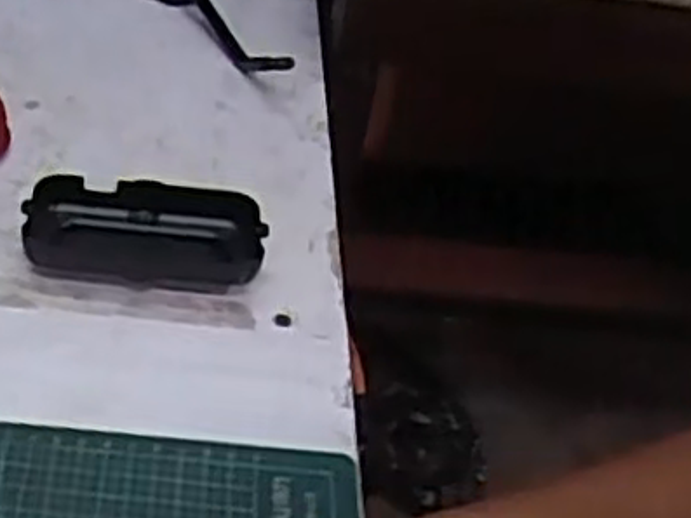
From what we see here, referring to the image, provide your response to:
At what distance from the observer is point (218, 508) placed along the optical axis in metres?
0.450

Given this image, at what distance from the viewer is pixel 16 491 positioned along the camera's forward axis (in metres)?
0.435

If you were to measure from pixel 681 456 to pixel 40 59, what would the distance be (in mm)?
429

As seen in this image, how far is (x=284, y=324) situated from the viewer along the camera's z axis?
0.538 m

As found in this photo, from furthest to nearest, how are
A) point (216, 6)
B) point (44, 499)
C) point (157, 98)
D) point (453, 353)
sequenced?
point (453, 353)
point (216, 6)
point (157, 98)
point (44, 499)

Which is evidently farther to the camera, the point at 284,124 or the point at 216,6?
the point at 216,6

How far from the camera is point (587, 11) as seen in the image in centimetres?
66.3

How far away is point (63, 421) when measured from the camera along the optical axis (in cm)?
46.9

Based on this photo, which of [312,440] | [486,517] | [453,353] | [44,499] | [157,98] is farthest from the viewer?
[453,353]

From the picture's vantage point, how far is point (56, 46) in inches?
26.75

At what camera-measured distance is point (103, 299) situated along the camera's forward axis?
1.733 feet

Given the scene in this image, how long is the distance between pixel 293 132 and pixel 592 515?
32.5 centimetres

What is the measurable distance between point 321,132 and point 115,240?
0.161m

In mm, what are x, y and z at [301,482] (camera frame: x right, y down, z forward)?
(-19, 89, 467)

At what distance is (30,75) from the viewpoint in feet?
2.145

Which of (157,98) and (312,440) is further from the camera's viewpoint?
(157,98)

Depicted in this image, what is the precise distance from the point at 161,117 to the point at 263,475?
0.257m

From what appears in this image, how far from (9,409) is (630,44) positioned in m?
0.413

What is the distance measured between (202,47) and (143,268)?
22.2cm

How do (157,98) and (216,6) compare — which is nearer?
(157,98)

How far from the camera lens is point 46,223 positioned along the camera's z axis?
0.534 meters

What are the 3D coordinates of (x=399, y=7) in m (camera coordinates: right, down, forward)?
(0.031, -0.146, 0.661)

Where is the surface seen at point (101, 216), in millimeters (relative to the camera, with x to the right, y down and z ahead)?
(-121, -21, 554)
